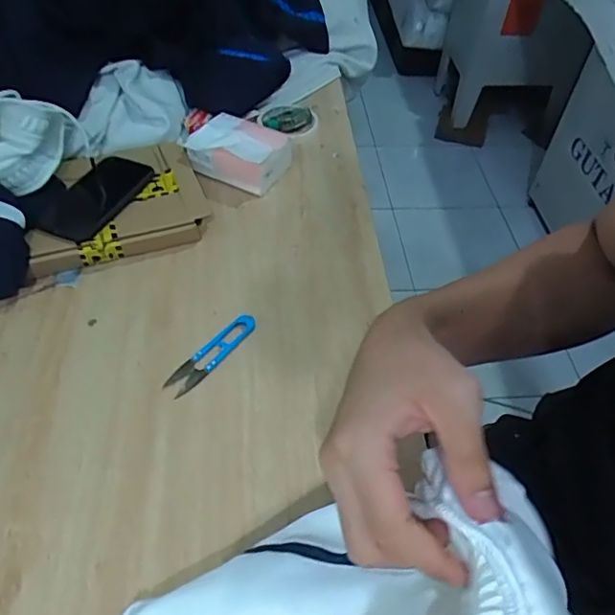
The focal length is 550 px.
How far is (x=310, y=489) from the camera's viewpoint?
1.606 ft

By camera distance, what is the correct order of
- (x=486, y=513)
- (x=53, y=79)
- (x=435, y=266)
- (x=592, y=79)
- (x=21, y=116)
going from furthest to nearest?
1. (x=435, y=266)
2. (x=592, y=79)
3. (x=53, y=79)
4. (x=21, y=116)
5. (x=486, y=513)

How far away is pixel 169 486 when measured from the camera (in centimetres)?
49.4

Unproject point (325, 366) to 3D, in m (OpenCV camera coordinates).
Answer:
(0.019, 0.064, 0.592)

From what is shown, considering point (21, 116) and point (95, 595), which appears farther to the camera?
point (21, 116)

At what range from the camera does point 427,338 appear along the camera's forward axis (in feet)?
1.08

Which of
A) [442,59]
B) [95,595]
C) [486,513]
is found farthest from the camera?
[442,59]

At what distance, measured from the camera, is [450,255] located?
2001 millimetres

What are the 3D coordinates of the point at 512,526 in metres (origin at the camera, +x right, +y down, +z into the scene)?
(0.097, 0.104, 0.259)

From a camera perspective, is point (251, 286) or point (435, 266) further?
point (435, 266)

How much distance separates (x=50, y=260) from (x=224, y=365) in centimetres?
24.9

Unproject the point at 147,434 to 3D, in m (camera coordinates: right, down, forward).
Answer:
(-0.155, 0.122, 0.527)

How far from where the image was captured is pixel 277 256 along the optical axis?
26.97 inches

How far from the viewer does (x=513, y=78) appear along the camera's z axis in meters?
2.21

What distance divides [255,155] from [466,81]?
1747 millimetres

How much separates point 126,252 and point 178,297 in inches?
3.56

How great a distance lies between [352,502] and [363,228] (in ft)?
1.57

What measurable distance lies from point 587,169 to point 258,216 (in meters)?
1.35

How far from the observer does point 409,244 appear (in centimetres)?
196.2

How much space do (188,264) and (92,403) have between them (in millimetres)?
208

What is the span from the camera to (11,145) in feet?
2.08

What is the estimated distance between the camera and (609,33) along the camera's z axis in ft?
4.21

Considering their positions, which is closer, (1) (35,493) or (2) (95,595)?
(2) (95,595)
